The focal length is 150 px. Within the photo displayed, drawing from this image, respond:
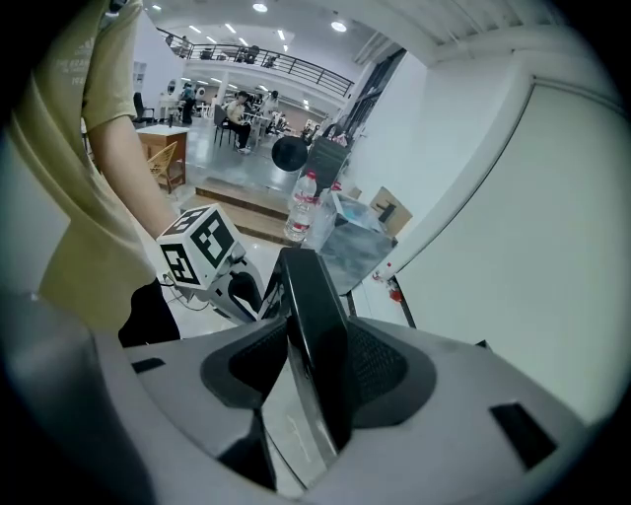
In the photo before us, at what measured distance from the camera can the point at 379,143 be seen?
1.70 m

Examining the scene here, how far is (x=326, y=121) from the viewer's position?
4.85 meters

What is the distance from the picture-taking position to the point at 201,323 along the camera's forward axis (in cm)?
81.8

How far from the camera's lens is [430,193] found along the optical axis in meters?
0.86

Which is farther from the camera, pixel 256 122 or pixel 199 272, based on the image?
pixel 256 122

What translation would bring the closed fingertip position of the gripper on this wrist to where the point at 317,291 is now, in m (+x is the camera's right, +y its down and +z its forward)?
(0.007, -0.017, 0.009)

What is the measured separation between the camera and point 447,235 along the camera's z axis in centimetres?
87.2

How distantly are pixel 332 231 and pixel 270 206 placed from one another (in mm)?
1179

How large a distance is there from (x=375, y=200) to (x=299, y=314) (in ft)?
5.29

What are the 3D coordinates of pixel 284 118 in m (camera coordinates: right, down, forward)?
(-1.291, -4.956, 4.676)

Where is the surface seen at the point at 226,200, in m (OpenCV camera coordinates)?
(-1.133, -0.568, 1.640)

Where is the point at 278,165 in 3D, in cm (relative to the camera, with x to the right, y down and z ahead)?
(-55.2, -114.6, 191.6)

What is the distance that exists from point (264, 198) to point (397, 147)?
1.71 metres

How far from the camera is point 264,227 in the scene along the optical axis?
1.66 meters

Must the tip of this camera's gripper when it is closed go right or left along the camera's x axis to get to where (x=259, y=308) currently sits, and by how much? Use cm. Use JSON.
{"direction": "left", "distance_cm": 9.6}

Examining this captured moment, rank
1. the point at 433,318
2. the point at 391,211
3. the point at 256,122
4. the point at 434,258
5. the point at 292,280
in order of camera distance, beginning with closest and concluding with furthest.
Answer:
the point at 292,280 → the point at 433,318 → the point at 434,258 → the point at 391,211 → the point at 256,122

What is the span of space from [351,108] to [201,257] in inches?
261.72

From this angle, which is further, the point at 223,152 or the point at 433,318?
the point at 223,152

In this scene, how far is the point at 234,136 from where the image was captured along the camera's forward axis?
2701mm

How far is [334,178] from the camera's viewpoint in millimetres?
2111

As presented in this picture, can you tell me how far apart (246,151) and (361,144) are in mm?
2377

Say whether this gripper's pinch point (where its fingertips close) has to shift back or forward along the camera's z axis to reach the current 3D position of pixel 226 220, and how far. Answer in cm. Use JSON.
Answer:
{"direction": "forward", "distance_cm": 7.1}

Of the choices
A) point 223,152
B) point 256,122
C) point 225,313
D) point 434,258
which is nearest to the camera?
point 225,313

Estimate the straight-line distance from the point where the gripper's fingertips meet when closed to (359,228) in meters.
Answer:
0.87

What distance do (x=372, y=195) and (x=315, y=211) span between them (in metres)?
0.68

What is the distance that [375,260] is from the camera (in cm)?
114.9

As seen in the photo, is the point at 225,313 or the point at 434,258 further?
the point at 434,258
